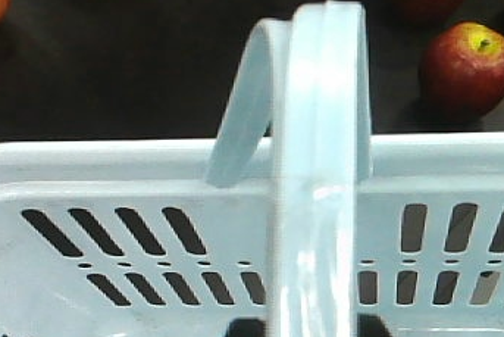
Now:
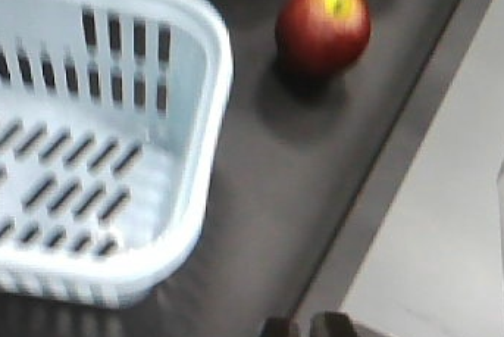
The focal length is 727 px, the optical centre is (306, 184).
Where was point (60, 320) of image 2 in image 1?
hidden
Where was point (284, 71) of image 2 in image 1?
[421, 110]
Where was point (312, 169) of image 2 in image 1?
hidden
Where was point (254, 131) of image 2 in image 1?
hidden
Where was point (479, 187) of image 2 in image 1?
out of view
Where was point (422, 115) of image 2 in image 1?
out of view
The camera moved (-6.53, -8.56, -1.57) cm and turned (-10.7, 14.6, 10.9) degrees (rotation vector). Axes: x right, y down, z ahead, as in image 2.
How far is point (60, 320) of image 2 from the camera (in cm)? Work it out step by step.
Same point in image 1: hidden, so can't triangulate
Depth ≈ 50.0 cm
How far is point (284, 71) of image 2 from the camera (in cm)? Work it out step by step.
Same point in image 1: (421, 110)
Lens distortion: small
With the camera's turn undone = (421, 110) rotated by (10.7, -14.6, -10.9) degrees = (206, -34)
Parallax in y = -34 − 71 = -105 px
Pixels from centre = -34 − 184 = -218 px
Depth = (focal length × move down − pixels from centre × move ahead) ÷ parallax = (727 × (-8.56) − (-218) × (-1.57)) ÷ (-105) = (-6223.12 − 342.26) ÷ (-105) = -6565.38 ÷ (-105) = 62.5 cm
